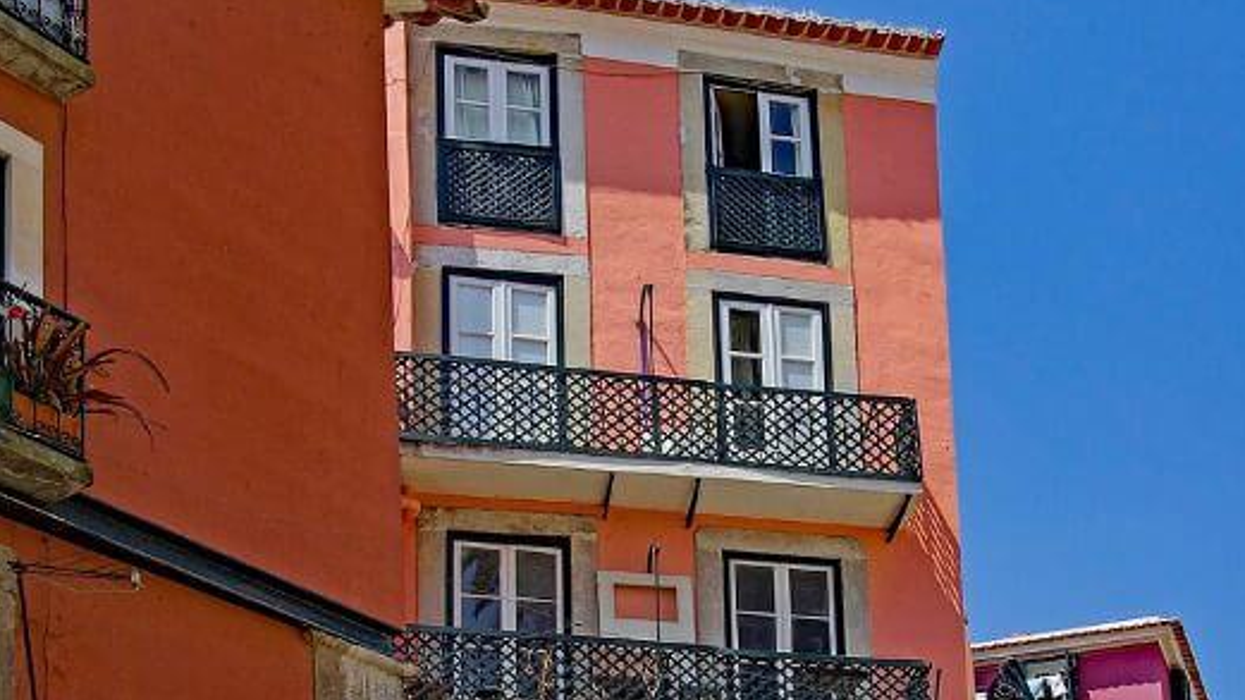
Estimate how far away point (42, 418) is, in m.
14.73
